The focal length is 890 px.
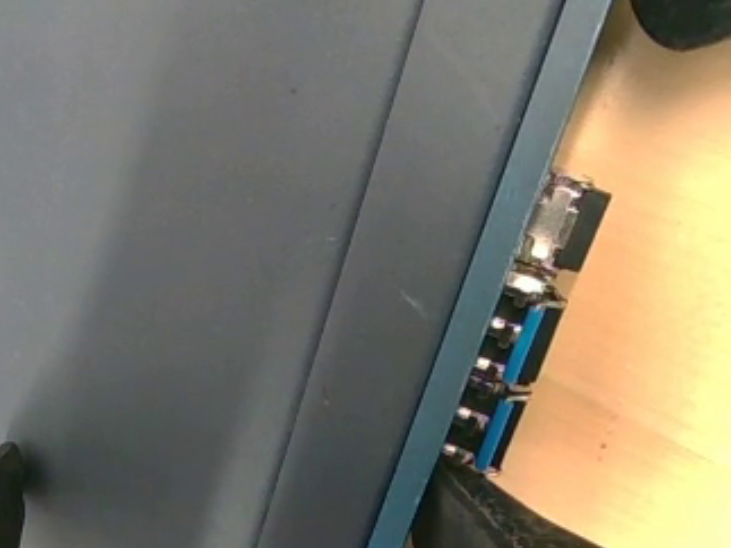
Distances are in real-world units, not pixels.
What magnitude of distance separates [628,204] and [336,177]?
5.3 cm

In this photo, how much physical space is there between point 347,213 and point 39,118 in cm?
4.8

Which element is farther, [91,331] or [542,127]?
[91,331]

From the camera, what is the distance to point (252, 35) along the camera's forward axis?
0.376 feet

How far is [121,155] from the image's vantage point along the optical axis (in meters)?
0.122

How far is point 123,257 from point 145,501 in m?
0.037

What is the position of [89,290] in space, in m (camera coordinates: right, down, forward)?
(-0.041, 0.002, 0.127)

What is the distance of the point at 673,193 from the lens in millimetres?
141

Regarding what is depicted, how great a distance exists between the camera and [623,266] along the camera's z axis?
0.146 metres

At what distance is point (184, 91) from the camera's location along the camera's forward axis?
11.8 cm

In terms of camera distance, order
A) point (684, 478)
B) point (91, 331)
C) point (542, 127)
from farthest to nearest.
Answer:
1. point (684, 478)
2. point (91, 331)
3. point (542, 127)

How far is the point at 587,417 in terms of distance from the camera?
5.98 inches

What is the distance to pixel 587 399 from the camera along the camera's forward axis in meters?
0.151

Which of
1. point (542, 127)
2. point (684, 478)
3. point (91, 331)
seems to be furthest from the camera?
point (684, 478)

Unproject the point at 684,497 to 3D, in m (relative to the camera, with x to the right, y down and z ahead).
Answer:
(0.052, 0.037, 0.149)

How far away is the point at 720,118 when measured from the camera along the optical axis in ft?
0.449

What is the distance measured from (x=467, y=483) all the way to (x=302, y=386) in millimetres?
27

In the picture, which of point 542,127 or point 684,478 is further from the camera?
point 684,478

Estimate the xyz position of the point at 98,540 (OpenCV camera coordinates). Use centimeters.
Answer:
(-4.2, 4.2, 13.3)

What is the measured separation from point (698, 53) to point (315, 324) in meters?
0.067

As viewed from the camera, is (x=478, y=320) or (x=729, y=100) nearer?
(x=478, y=320)

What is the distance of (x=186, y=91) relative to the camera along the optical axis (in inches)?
4.65
